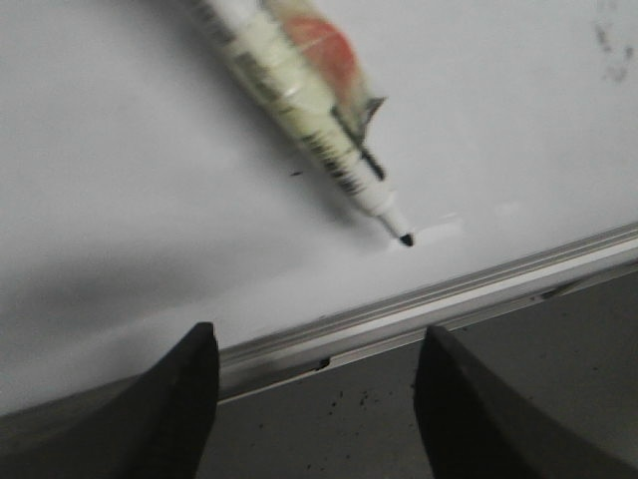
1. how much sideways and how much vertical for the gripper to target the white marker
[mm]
left: 12 / up: 67
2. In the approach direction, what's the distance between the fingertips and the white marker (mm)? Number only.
22
